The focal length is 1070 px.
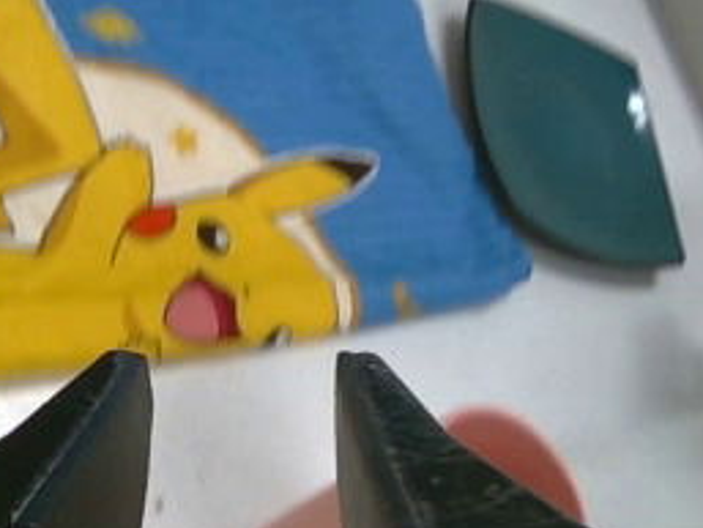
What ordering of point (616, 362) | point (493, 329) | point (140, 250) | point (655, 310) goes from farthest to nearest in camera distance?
point (655, 310), point (616, 362), point (493, 329), point (140, 250)

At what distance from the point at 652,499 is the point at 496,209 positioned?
0.20m

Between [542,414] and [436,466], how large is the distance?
53.1cm

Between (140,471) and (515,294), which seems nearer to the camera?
(140,471)

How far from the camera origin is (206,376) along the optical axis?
481 mm

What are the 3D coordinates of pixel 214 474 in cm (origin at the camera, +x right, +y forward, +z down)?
(-6.0, 46.3, 9.1)

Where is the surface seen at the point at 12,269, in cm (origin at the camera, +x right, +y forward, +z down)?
(-14.0, 43.1, 0.2)

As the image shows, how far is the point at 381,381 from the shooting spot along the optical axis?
129 mm

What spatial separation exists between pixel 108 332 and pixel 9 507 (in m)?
0.36

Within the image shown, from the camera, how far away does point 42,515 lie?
0.09m

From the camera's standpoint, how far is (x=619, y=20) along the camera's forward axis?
0.87 meters

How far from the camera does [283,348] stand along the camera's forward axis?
516mm

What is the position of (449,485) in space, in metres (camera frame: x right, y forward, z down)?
(0.008, 0.095, 0.019)

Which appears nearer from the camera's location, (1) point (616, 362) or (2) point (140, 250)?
(2) point (140, 250)

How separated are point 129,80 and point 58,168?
70 mm

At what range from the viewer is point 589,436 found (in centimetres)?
63.4

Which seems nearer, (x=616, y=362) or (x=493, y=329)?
(x=493, y=329)

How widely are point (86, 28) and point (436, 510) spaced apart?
0.46 metres

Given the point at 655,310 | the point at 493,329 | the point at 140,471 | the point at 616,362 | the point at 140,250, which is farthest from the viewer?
the point at 655,310

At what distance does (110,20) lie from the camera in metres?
0.52

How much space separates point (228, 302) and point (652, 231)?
0.35m

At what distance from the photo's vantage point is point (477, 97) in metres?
0.66

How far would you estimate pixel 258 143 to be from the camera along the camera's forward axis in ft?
1.81
